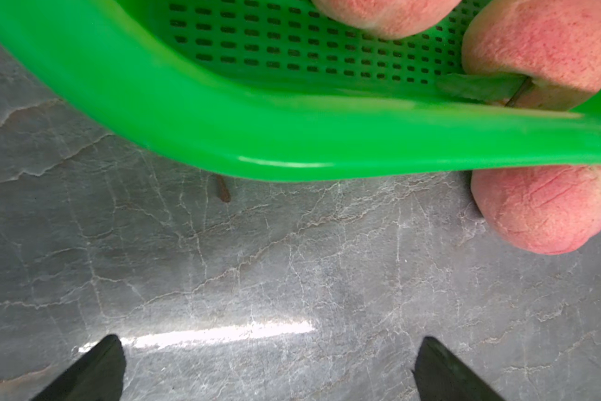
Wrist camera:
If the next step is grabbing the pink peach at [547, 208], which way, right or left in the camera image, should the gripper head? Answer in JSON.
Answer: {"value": "right"}
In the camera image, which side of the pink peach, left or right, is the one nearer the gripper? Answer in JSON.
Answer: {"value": "left"}
